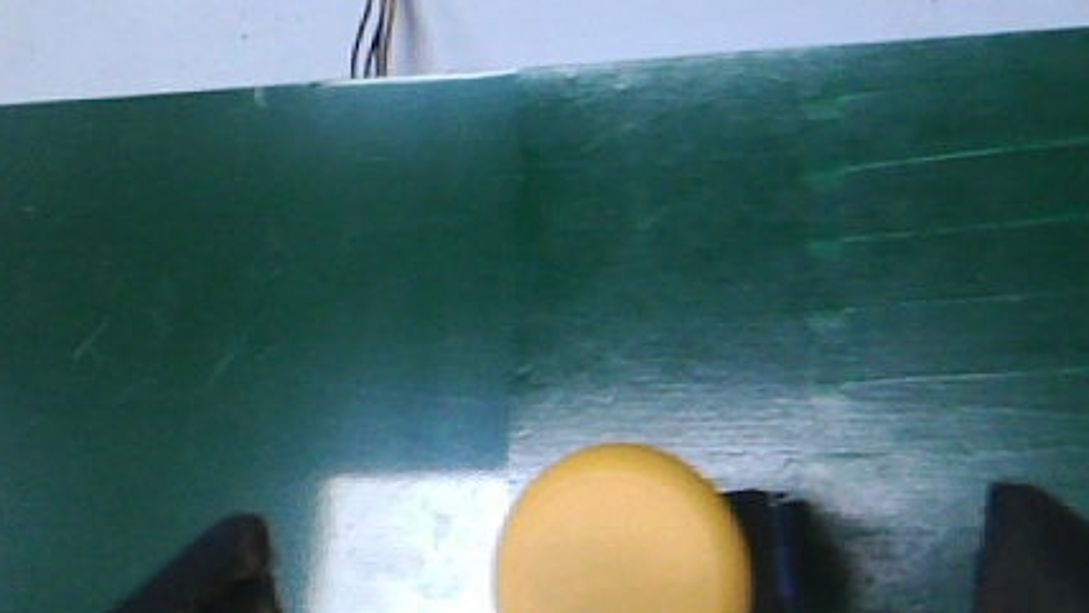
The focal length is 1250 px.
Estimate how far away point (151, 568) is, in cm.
27.6
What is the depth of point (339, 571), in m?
0.263
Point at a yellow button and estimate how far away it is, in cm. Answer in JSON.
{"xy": [624, 560], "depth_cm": 18.2}
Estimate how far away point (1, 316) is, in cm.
30.4
